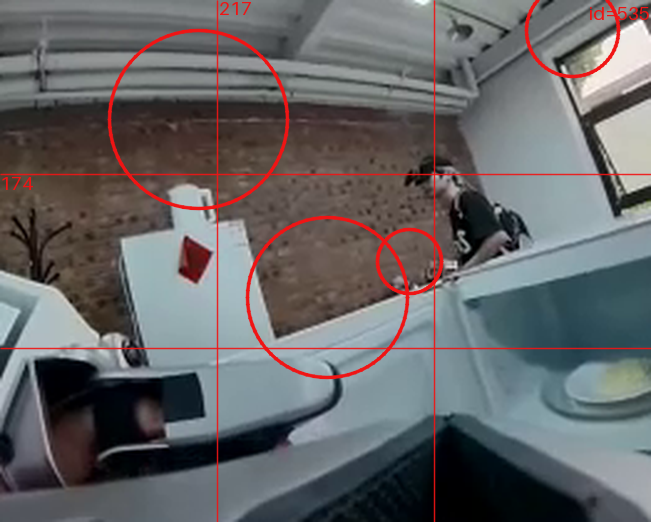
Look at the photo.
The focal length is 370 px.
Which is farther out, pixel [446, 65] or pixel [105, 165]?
pixel [446, 65]
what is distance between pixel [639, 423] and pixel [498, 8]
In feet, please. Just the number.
9.3
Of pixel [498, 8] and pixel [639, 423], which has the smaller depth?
pixel [639, 423]
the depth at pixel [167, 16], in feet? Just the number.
5.9
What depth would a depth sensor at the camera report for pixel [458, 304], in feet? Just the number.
1.3
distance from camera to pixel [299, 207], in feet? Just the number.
7.5
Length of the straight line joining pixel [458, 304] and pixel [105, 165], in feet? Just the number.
6.6
